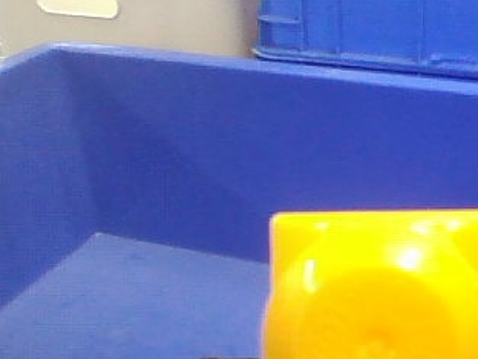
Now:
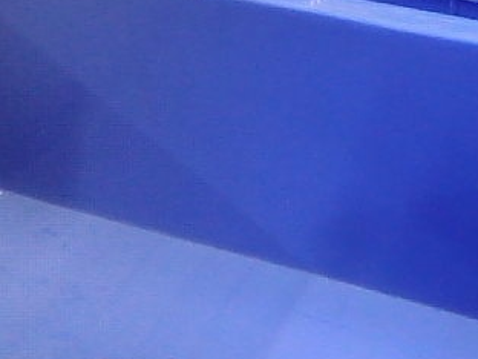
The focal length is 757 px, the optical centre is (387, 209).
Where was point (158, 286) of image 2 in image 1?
[216, 284]
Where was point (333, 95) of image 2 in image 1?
[341, 133]
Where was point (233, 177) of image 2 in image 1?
[272, 201]
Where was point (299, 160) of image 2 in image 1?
[318, 183]
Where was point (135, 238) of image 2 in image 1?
[198, 258]
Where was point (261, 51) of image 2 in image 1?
[293, 107]
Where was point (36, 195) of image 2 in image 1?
[124, 234]
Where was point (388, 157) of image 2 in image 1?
[379, 174]
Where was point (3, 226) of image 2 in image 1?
[101, 253]
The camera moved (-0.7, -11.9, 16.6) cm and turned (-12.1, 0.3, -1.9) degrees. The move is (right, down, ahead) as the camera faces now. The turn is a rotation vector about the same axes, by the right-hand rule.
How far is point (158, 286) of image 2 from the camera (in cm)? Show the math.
Same point in image 1: (216, 284)
Lens distortion: small
Without the rotation = (216, 284) rotated by (12.1, -0.3, 1.9) degrees = (212, 118)
Disparity in y = 118 - 286 = -168 px
Pixels from centre = 118 - 209 = -91 px
Depth = (focal length × move down - pixels from centre × move ahead) / disparity = (757 × (-11.9) - (-91) × 16.6) / (-168) = (-9008.3 - (-1510.6)) / (-168) = -7497.7 / (-168) = 44.6 cm
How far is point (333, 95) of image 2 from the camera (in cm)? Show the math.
Same point in image 1: (341, 133)
Lens distortion: small
Without the rotation = (341, 133) rotated by (12.1, -0.3, 1.9) degrees = (340, -36)
Disparity in y = -36 - 95 = -131 px
Pixels from centre = -36 - 209 = -245 px
Depth = (focal length × move down - pixels from centre × move ahead) / disparity = (757 × (-11.9) - (-245) × 16.6) / (-131) = (-9008.3 - (-4067)) / (-131) = -4941.3 / (-131) = 37.7 cm
